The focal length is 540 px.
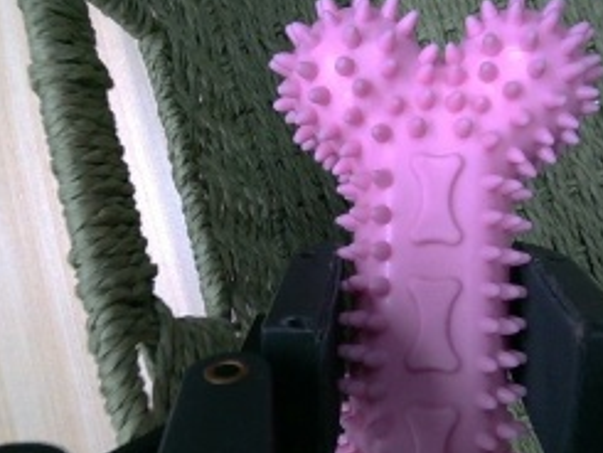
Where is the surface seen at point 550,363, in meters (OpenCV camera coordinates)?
(0.035, 0.019, 0.070)

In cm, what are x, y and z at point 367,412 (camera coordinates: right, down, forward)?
(0.9, 2.6, 7.4)

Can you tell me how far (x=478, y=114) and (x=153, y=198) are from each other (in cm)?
18.8

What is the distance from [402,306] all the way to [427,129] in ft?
0.08

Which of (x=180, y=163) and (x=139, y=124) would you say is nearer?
(x=180, y=163)

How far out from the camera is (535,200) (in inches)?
7.34

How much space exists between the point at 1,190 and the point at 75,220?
187 mm

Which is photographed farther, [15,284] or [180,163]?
[15,284]

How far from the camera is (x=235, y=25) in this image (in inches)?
9.05

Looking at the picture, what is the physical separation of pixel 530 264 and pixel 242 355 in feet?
0.15

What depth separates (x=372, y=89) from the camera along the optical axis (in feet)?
0.24

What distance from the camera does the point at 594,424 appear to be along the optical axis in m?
0.06

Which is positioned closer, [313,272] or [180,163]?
[313,272]

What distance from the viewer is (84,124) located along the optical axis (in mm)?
108

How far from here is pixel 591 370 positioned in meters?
0.06

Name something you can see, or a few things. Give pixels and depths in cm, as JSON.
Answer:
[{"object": "pink spiky bone-shaped toy", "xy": [431, 232], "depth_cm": 7.1}]

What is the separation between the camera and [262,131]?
221 millimetres

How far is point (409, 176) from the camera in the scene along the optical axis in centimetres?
7.2
